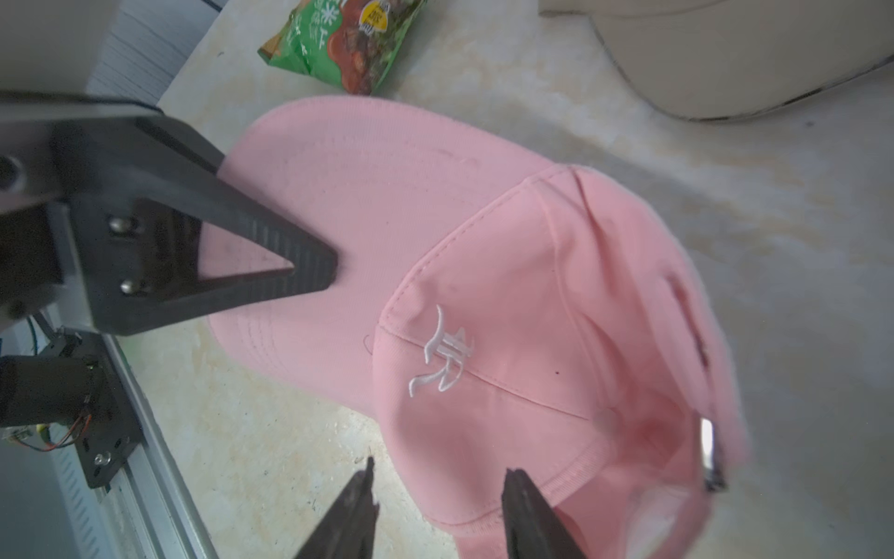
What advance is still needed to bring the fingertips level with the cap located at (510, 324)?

8 centimeters

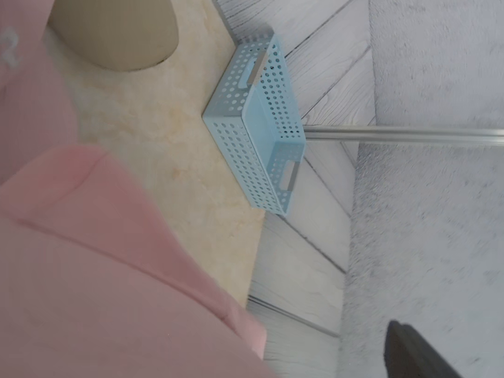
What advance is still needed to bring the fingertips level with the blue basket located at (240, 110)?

38 centimeters

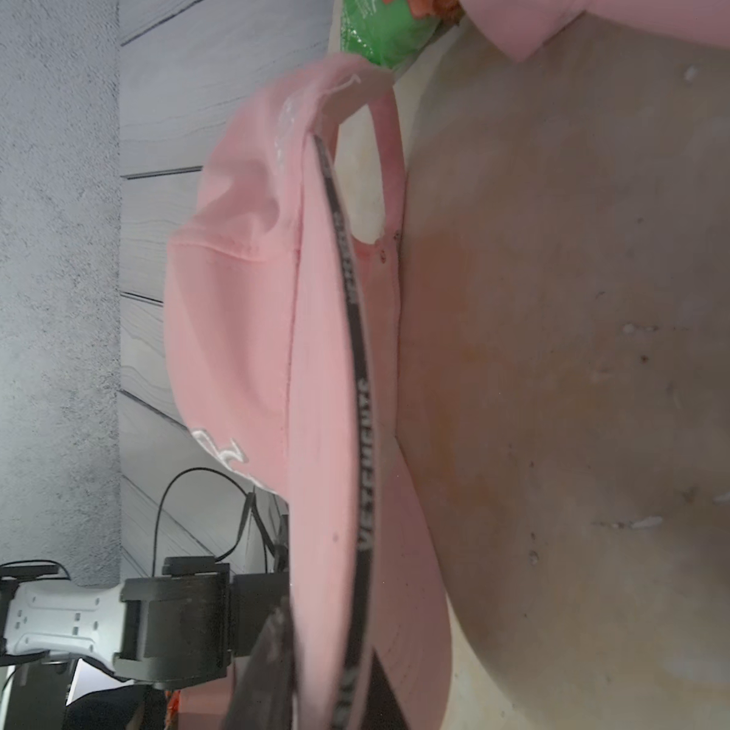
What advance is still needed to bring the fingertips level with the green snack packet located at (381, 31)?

20 centimeters

